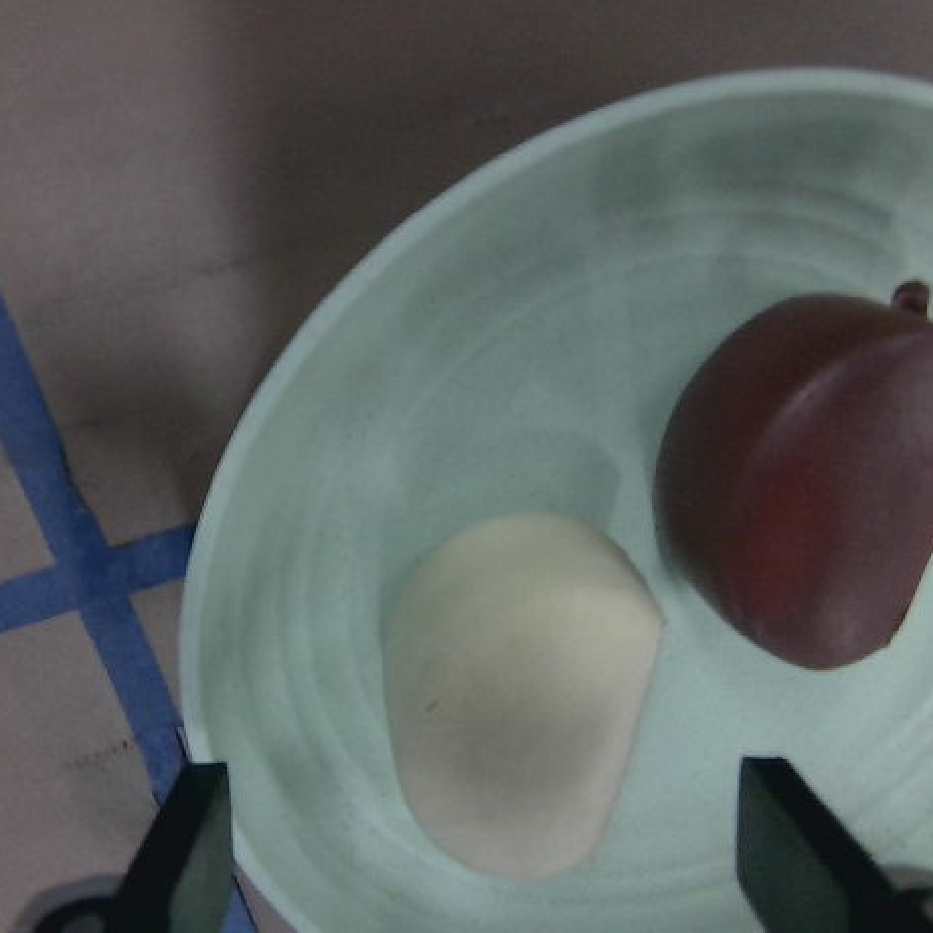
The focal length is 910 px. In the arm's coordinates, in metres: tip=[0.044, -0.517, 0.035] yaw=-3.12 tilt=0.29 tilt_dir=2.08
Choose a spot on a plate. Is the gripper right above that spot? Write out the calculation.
Plate: pixel (497, 368)
Spot straight below the gripper: (479, 790)
Error right in the image ≈ 0.008 m
Error up in the image ≈ 0.068 m
Image right, in the arm's axes = (cos(yaw), sin(yaw)) = (cos(-3.12), sin(-3.12)) = (-1.000, -0.022)
Image up, in the arm's axes = (-sin(yaw), cos(yaw)) = (0.022, -1.000)
Move = error right · image right + error up · image up = 0.008 · (-1.000, -0.022) + 0.068 · (0.022, -1.000) = (-0.007, -0.068) m
Goal = tip + move = (0.044, -0.517) + (-0.007, -0.068) = (0.037, -0.585) m
Length of the move = √((-0.007)² + (-0.068)²) = 0.068 m
Lined up (within 0.02 m)? 0.068 ≥ 0.02, so no
